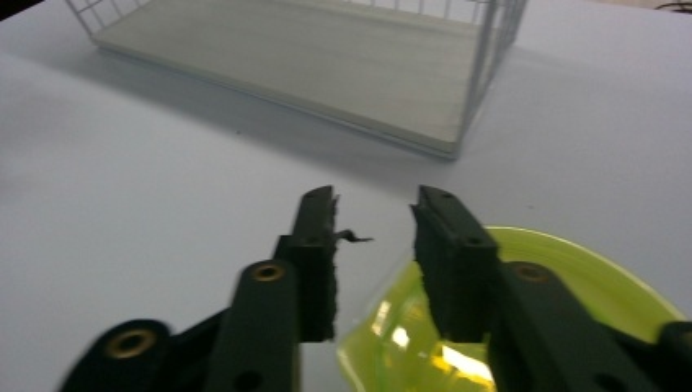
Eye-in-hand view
Q: How far does pixel [115, 250] lie from the point of view of this shot (centimeters)?
A: Roughly 22.2 cm.
Q: How far does pixel [452, 175] lie from the point of view of this shot (centimeters)?
A: Roughly 23.3 cm.
Q: what depth is pixel [617, 219] at
Measure in centimeters.
A: Roughly 20.3 cm.
Q: the depth at pixel [454, 85] (centimeters)?
A: Roughly 26.5 cm.
